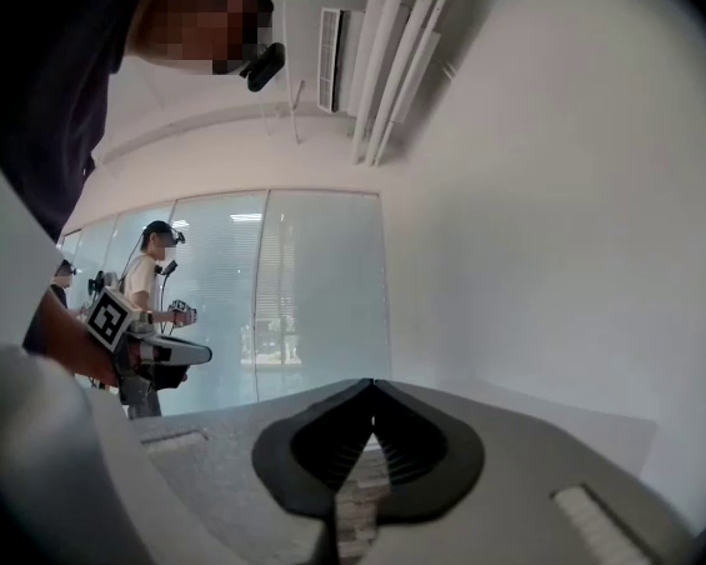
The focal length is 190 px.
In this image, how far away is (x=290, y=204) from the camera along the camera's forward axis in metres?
1.312

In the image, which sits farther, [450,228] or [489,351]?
[450,228]

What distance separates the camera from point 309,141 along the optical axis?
140.8 centimetres

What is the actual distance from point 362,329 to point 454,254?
2.436 feet

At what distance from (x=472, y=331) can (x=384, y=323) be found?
64.2 cm

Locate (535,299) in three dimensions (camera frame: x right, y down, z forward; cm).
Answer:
(55.2, 4.6, 42.9)

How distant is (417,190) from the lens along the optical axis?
124.1 cm

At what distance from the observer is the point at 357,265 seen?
130.6 centimetres

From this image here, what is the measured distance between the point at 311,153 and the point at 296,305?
1.226 meters

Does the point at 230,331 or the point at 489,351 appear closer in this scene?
the point at 489,351

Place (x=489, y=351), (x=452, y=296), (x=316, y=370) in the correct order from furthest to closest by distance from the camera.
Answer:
(x=316, y=370)
(x=452, y=296)
(x=489, y=351)

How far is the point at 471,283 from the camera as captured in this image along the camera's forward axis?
0.727 meters

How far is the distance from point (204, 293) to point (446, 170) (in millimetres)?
1704

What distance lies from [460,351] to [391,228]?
96.3 centimetres

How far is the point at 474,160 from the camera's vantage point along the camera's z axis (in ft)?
2.165

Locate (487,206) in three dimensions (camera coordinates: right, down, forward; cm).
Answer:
(52.2, -30.4, 61.4)

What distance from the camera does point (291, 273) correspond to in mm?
1246

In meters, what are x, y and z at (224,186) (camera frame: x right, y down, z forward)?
(-1.017, -0.753, 1.268)

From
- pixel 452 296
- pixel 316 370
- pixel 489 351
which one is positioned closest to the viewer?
pixel 489 351

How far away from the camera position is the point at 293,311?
121.2 cm

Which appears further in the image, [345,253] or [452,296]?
[345,253]

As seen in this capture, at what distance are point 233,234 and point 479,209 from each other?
1.489 metres

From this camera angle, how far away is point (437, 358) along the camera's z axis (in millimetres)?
953
